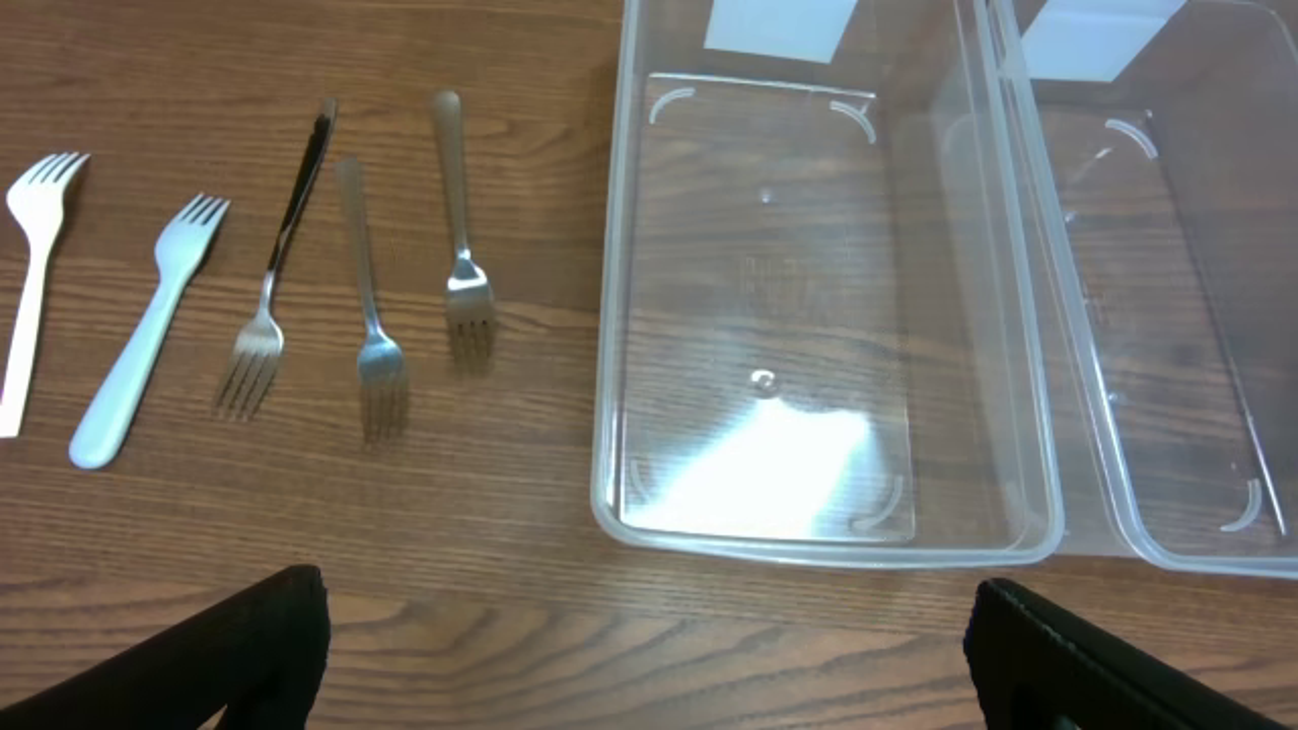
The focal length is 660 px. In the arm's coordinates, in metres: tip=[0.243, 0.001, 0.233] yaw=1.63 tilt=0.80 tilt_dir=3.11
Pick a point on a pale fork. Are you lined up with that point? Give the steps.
Pale fork: at (380, 363)
Where the gripper would land if lowered vertically: (604, 597)
Offset right in the image: about -0.122 m
Offset up in the image: about 0.115 m
Image right, in the arm's axes = (cos(yaw), sin(yaw)) = (cos(1.63), sin(1.63)) = (-0.059, 0.998)
Image up, in the arm's axes = (-sin(yaw), cos(yaw)) = (-0.998, -0.059)
Move = offset right * image right + offset up * image up = -0.122 * (-0.059, 0.998) + 0.115 * (-0.998, -0.059) = (-0.108, -0.129) m
Goal = tip + move = (0.243, 0.001) + (-0.108, -0.129) = (0.135, -0.128) m
Length of the move = sqrt((-0.108)^2 + (-0.129)^2) = 0.168 m
Lined up (within 0.02 m)? 0.168 >= 0.02, so no
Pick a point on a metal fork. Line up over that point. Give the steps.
Metal fork: at (471, 301)
Where the gripper would land if lowered vertically: (604, 597)
Offset right in the image: about -0.077 m
Offset up in the image: about 0.153 m
Image right, in the arm's axes = (cos(yaw), sin(yaw)) = (cos(1.63), sin(1.63)) = (-0.059, 0.998)
Image up, in the arm's axes = (-sin(yaw), cos(yaw)) = (-0.998, -0.059)
Move = offset right * image right + offset up * image up = -0.077 * (-0.059, 0.998) + 0.153 * (-0.998, -0.059) = (-0.148, -0.086) m
Goal = tip + move = (0.243, 0.001) + (-0.148, -0.086) = (0.095, -0.085) m
Length of the move = sqrt((-0.148)^2 + (-0.086)^2) = 0.171 m
Lined up to begin with (within 0.02 m)? 0.171 >= 0.02, so no
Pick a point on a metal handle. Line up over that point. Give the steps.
Metal handle: at (449, 110)
Where the gripper would land if lowered vertically: (604, 597)
Offset right in the image: about -0.104 m
Offset up in the image: about 0.283 m
Image right, in the arm's axes = (cos(yaw), sin(yaw)) = (cos(1.63), sin(1.63)) = (-0.059, 0.998)
Image up, in the arm's axes = (-sin(yaw), cos(yaw)) = (-0.998, -0.059)
Move = offset right * image right + offset up * image up = -0.104 * (-0.059, 0.998) + 0.283 * (-0.998, -0.059) = (-0.276, -0.120) m
Goal = tip + move = (0.243, 0.001) + (-0.276, -0.120) = (-0.033, -0.119) m
Length of the move = sqrt((-0.276)^2 + (-0.120)^2) = 0.301 m
Lined up to begin with (within 0.02 m)? 0.301 >= 0.02, so no
